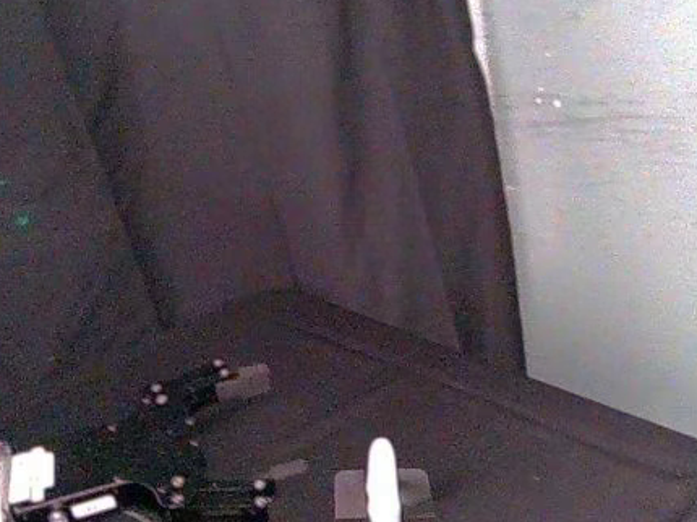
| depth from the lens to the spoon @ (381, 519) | 14.0 cm |
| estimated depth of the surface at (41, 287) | 71.5 cm |
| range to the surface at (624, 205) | 76.5 cm |
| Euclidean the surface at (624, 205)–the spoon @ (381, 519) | 71.4 cm |
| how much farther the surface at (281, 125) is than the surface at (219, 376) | 40.7 cm |
